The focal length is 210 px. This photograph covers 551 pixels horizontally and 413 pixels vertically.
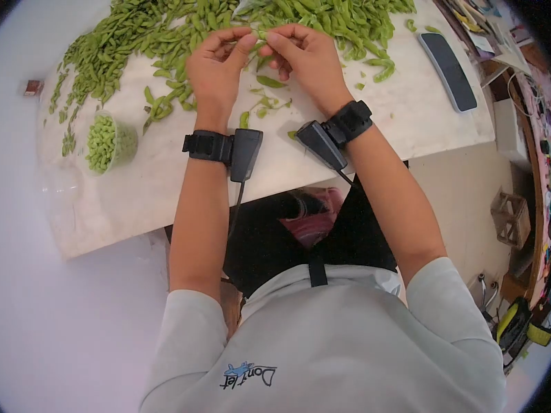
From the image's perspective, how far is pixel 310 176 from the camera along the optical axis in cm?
29.3

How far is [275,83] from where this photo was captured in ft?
0.865

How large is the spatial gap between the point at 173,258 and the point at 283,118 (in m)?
0.247

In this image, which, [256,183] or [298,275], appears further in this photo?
[298,275]

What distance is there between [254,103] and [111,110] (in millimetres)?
297

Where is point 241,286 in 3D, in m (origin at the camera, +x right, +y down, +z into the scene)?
(-0.083, 0.200, 0.497)

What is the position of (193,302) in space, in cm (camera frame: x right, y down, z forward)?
(-10.4, 12.2, 23.4)

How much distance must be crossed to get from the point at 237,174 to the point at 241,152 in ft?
0.095

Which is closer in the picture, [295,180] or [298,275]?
[295,180]

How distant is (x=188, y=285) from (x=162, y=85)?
0.323 m

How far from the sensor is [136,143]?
303 mm

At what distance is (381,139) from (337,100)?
71mm

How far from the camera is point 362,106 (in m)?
0.212

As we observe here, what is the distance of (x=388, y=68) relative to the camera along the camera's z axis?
24.0cm

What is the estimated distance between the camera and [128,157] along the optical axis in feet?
0.948

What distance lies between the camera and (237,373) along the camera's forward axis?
7.41 inches

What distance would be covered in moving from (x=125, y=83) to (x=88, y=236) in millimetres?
369

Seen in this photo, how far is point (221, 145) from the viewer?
24.6cm

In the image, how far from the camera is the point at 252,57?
0.854 ft

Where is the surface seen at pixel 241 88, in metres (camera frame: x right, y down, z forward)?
(-0.047, -0.174, 0.275)
